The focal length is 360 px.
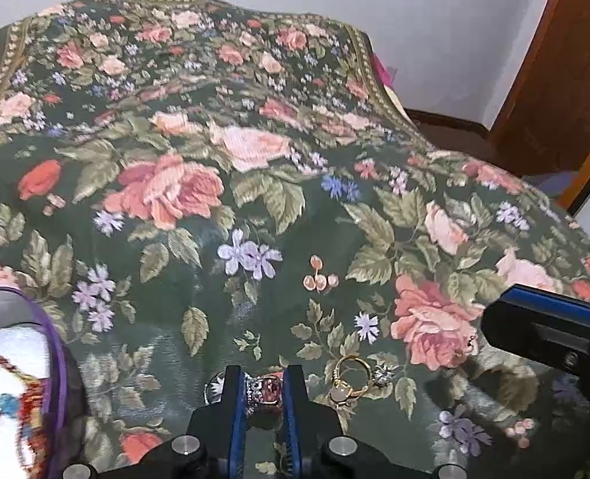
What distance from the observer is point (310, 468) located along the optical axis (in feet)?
0.215

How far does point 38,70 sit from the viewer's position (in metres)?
0.357

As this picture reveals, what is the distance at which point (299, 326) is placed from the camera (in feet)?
0.514

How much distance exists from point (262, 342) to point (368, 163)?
133mm

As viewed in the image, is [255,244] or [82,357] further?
[255,244]

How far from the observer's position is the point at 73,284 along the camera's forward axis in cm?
13.8

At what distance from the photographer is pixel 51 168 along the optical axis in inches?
6.45

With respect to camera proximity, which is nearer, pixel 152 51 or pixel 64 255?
pixel 64 255

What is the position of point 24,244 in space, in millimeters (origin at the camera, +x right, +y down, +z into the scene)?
(-135, -2, 142)

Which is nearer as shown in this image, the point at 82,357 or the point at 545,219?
the point at 82,357

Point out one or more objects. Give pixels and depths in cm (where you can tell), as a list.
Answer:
- floral bedspread [207, 238]: 15.5 cm
- purple heart-shaped box [56, 354]: 9.7 cm
- sparkly ring [383, 375]
- gold ring [349, 375]
- red-stoned ring [265, 390]

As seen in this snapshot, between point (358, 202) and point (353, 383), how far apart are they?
3.88 inches

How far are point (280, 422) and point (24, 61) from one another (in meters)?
0.557

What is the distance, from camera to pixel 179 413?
123 mm

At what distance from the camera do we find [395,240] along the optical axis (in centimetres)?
19.6

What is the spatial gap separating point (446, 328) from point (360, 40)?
72.4 cm

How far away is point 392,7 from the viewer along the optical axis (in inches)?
52.54

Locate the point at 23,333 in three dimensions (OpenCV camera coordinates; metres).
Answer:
(-0.100, 0.032, 0.100)
